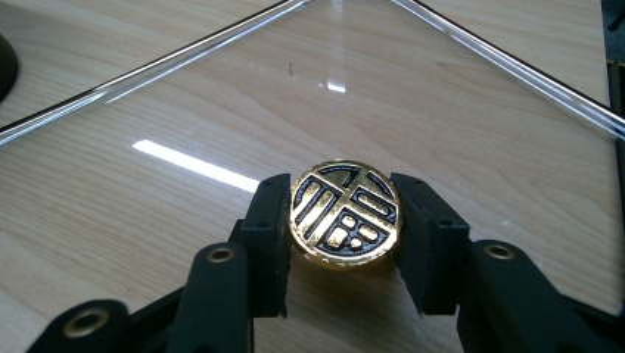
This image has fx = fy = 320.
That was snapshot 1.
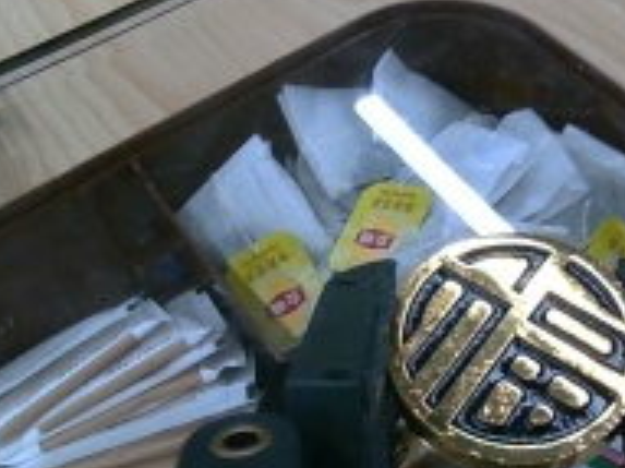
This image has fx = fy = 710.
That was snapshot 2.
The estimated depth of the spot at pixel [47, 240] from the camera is two hundred twenty-five millimetres.
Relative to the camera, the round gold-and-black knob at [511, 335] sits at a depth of eighty-four millimetres.
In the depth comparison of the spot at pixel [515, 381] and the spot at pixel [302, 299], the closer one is the spot at pixel [515, 381].
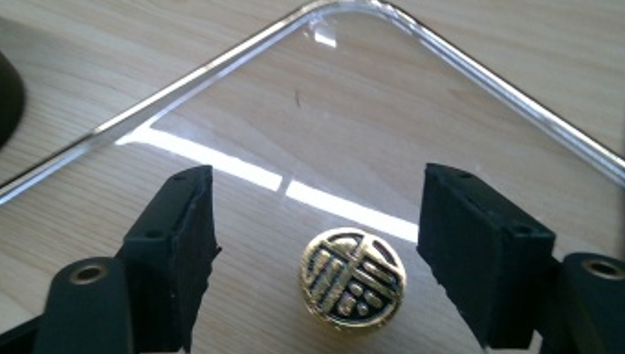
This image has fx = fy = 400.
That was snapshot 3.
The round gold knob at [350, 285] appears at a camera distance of one hundred twenty-five millimetres.
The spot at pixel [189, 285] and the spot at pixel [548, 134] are one hundred eighty millimetres apart.
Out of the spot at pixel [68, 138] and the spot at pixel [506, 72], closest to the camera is the spot at pixel [68, 138].
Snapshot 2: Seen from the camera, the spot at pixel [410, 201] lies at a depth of two hundred seven millimetres.
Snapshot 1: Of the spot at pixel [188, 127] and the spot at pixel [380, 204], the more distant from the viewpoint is the spot at pixel [188, 127].
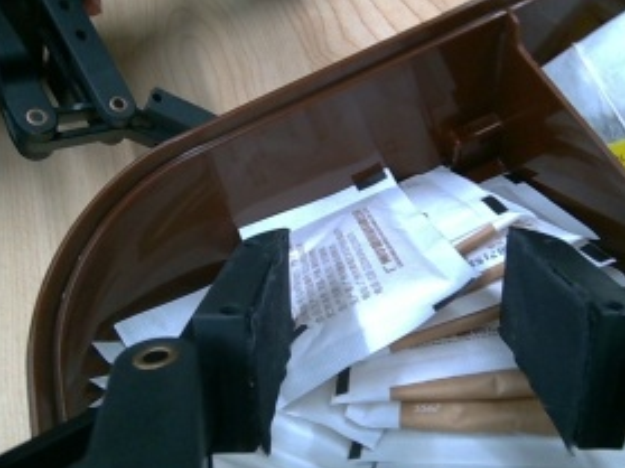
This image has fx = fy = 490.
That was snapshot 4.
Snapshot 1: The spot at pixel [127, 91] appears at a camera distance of one hundred fifty-one millimetres.
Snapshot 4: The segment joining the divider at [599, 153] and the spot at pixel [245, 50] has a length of one hundred fifty-nine millimetres.
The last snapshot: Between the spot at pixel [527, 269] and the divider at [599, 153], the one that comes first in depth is the spot at pixel [527, 269].
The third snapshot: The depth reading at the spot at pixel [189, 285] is seventy-seven millimetres.
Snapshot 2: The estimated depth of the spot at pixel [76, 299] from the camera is two hundred forty-three millimetres.
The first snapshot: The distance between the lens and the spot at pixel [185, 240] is one hundred fourteen millimetres.
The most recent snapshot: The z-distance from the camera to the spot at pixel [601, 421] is sixty-four millimetres.
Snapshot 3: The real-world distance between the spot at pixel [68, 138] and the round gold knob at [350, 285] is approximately one hundred forty-four millimetres.
